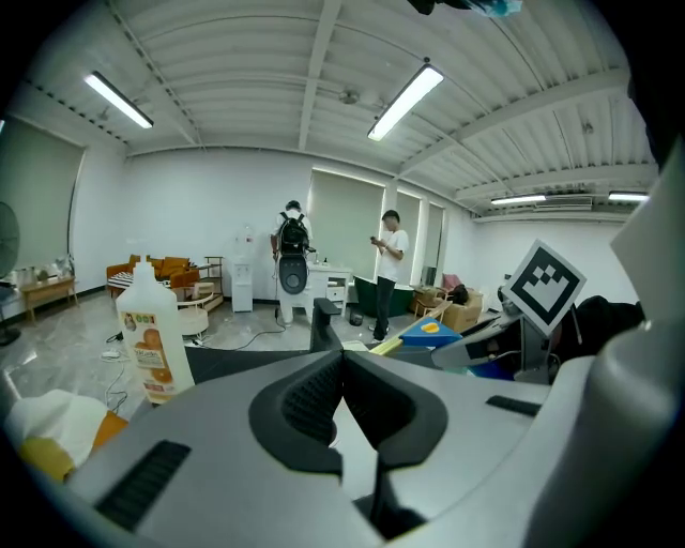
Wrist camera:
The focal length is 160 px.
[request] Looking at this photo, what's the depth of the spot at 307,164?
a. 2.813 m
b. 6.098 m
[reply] a
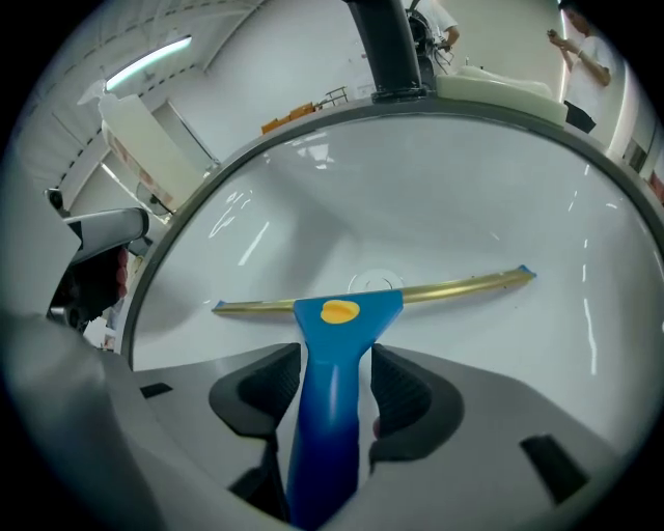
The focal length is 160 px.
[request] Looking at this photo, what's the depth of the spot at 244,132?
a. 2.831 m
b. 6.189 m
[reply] a
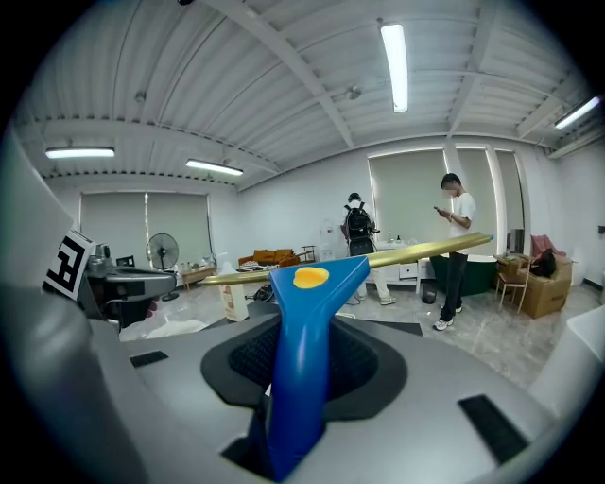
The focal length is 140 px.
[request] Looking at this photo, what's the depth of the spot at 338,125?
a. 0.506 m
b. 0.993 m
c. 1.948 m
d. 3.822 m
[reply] c
